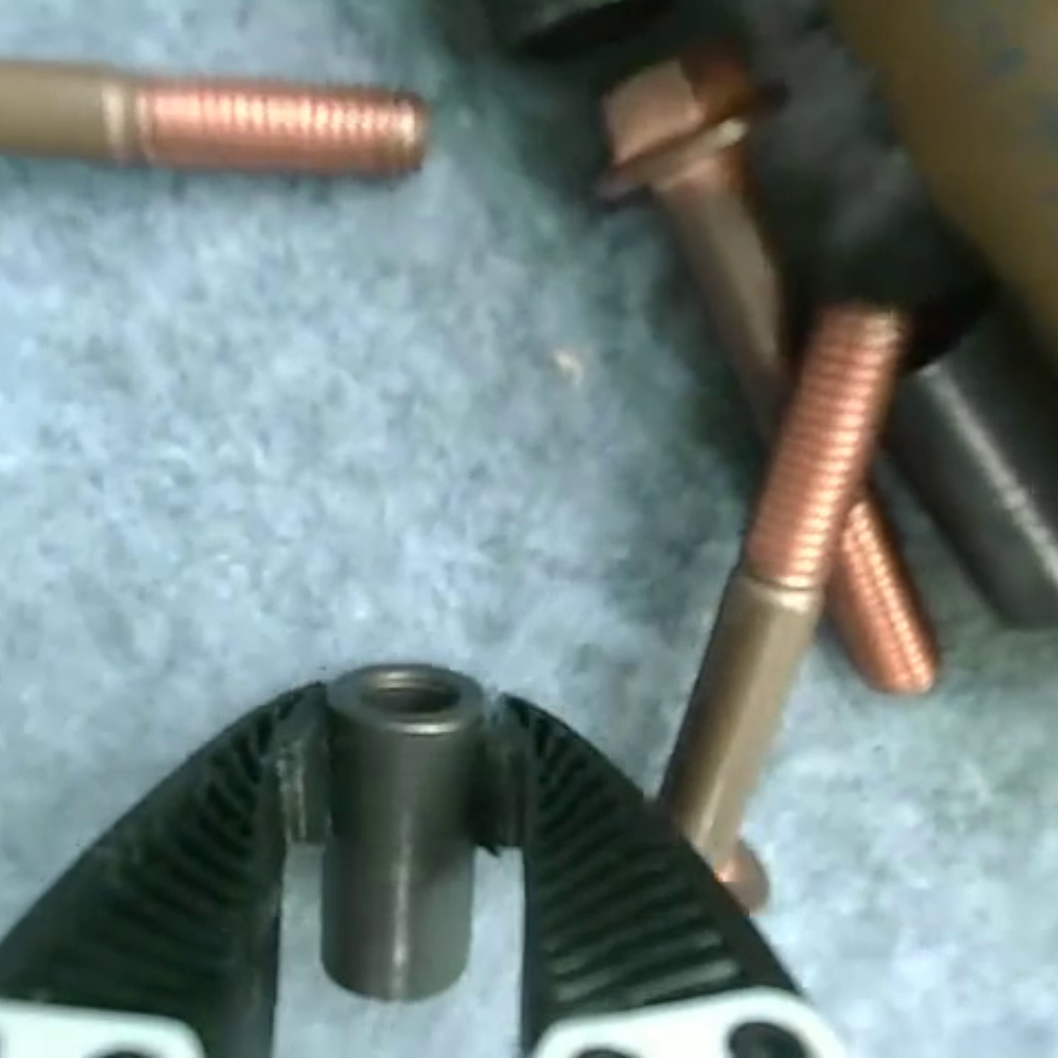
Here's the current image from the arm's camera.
[request] Which image direction, left or right, takes a centred tool toward the copper bolt at (772, 596)?
[reply] Right.
[request] Turning the camera which way, left or right, would succeed in moving the copper bolt at (772, 596) toward the centre of the frame?
[reply] Right.
